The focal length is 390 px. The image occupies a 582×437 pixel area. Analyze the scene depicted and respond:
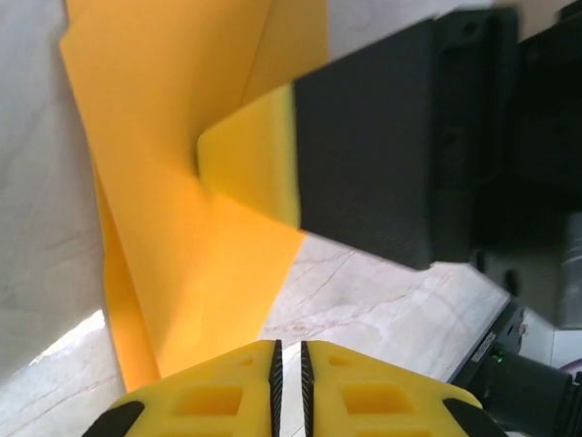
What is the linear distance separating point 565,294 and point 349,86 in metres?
0.060

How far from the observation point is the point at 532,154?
8.4cm

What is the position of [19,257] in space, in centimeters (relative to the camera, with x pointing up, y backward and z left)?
(-0.9, -9.0, 6.4)

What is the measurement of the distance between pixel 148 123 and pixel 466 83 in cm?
8.4

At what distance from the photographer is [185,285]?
0.122m

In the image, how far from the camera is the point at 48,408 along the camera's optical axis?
10.0cm

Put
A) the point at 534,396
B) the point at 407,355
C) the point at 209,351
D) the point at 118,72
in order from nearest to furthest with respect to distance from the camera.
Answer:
1. the point at 118,72
2. the point at 209,351
3. the point at 407,355
4. the point at 534,396

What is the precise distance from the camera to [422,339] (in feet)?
0.859

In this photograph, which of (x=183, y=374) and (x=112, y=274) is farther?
(x=112, y=274)

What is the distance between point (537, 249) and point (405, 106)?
4.1cm

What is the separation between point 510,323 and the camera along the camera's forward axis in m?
0.389

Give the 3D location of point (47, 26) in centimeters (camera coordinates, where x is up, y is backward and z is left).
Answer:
(4.4, -8.6, 5.6)

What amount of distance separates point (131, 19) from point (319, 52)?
0.241 feet

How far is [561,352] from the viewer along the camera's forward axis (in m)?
0.591

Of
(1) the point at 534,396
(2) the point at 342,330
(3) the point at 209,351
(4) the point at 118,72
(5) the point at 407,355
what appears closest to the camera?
(4) the point at 118,72

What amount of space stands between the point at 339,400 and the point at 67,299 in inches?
2.96

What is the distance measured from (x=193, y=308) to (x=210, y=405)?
0.058 meters

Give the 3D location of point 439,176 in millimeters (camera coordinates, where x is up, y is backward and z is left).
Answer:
(10, -95, -37)

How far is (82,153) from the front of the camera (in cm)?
9.6

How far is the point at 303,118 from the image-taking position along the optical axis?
89 mm

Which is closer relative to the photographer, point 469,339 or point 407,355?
point 407,355

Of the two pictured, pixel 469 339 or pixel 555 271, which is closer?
pixel 555 271

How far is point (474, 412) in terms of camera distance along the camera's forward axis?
0.060m
